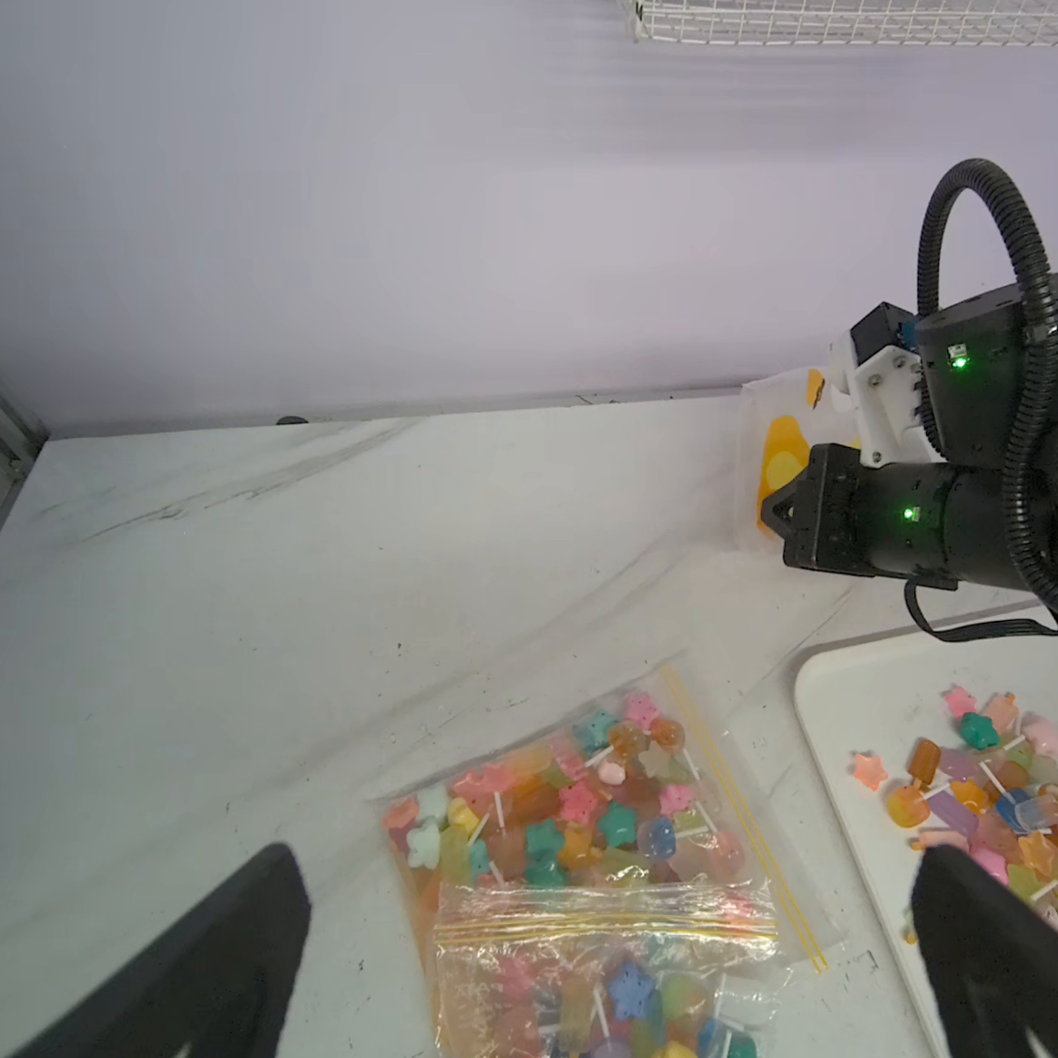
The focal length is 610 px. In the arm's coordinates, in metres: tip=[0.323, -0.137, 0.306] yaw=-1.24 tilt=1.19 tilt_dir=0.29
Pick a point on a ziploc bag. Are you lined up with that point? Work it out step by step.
Ziploc bag: at (610, 988)
Where the gripper would land if it went straight down: (575, 1031)
Error right in the picture ≈ 0.016 m
Error up in the picture ≈ 0.016 m
Picture right, in the arm's axes = (cos(yaw), sin(yaw)) = (cos(-1.24), sin(-1.24)) = (0.325, -0.946)
Picture up, in the arm's axes = (-sin(yaw), cos(yaw)) = (0.946, 0.325)
Move = error right * picture right + error up * picture up = 0.016 * (0.325, -0.946) + 0.016 * (0.946, 0.325) = (0.020, -0.010) m
New position = tip + move = (0.323, -0.137) + (0.020, -0.010) = (0.343, -0.147) m
Length of the move = sqrt(0.020^2 + (-0.010)^2) = 0.022 m
Lined up (within 0.02 m)? 0.022 >= 0.02, so no
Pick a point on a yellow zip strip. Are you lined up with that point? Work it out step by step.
Yellow zip strip: at (676, 688)
Where the gripper would land if it went straight down: (575, 1031)
Error right in the picture ≈ 0.061 m
Error up in the picture ≈ 0.176 m
Picture right, in the arm's axes = (cos(yaw), sin(yaw)) = (cos(-1.24), sin(-1.24)) = (0.325, -0.946)
Picture up, in the arm's axes = (-sin(yaw), cos(yaw)) = (0.946, 0.325)
Move = error right * picture right + error up * picture up = 0.061 * (0.325, -0.946) + 0.176 * (0.946, 0.325) = (0.186, -0.001) m
New position = tip + move = (0.323, -0.137) + (0.186, -0.001) = (0.509, -0.138) m
Length of the move = sqrt(0.186^2 + (-0.001)^2) = 0.186 m
Lined up (within 0.02 m)? 0.186 >= 0.02, so no
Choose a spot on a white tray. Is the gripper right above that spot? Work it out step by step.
White tray: at (871, 688)
Where the gripper would land if it went straight down: (575, 1031)
Error right in the picture ≈ 0.199 m
Error up in the picture ≈ 0.180 m
Picture right, in the arm's axes = (cos(yaw), sin(yaw)) = (cos(-1.24), sin(-1.24)) = (0.325, -0.946)
Picture up, in the arm's axes = (-sin(yaw), cos(yaw)) = (0.946, 0.325)
Move = error right * picture right + error up * picture up = 0.199 * (0.325, -0.946) + 0.180 * (0.946, 0.325) = (0.235, -0.130) m
New position = tip + move = (0.323, -0.137) + (0.235, -0.130) = (0.558, -0.267) m
Length of the move = sqrt(0.235^2 + (-0.130)^2) = 0.269 m
Lined up (within 0.02 m)? 0.269 >= 0.02, so no
